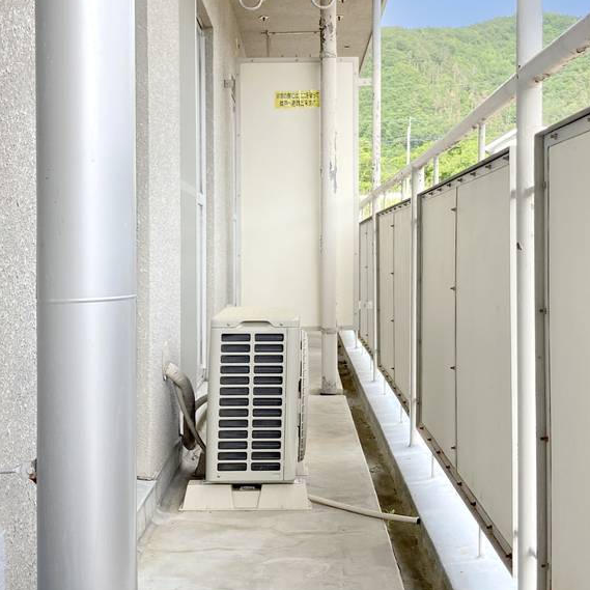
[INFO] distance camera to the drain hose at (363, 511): 327cm.
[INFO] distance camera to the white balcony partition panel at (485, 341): 257cm.
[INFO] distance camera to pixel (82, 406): 193cm.
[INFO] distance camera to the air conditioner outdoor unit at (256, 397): 345cm.
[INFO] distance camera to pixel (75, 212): 194cm.
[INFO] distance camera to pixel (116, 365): 197cm.
